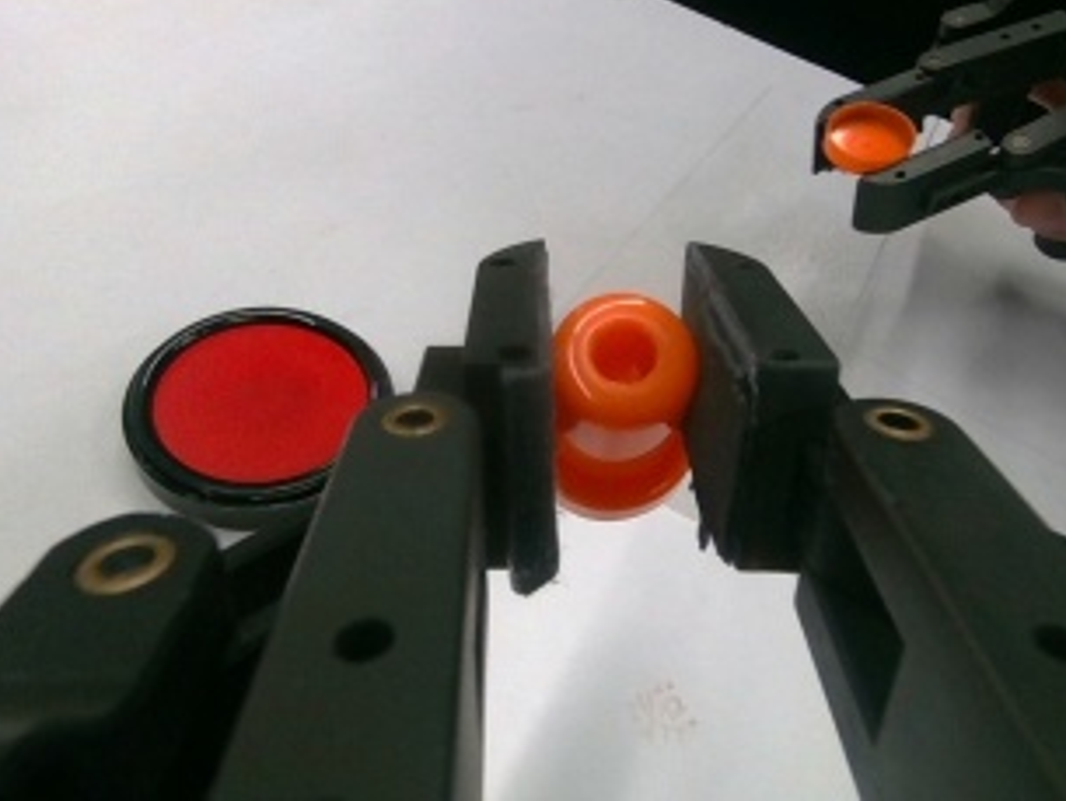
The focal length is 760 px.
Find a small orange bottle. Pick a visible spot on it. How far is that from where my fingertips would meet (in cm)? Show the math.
Where the fingertips would meet: pixel (596, 348), depth ≈ 10.8 cm
Small orange bottle: pixel (620, 341), depth ≈ 10.2 cm
Forward = object depth − fingertip depth = 10.2 − 10.8 = -0.6 cm
Right of the fingertips ≈ 0.3 cm
Down from the fingertips ≈ -0.1 cm
Distance = √(forward² + right² + down²) = √((-0.6)² + 0.3² + (-0.1)²) = 0.7 cm
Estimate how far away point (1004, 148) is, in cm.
22.5
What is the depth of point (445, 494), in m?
0.066
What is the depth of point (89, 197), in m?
0.256
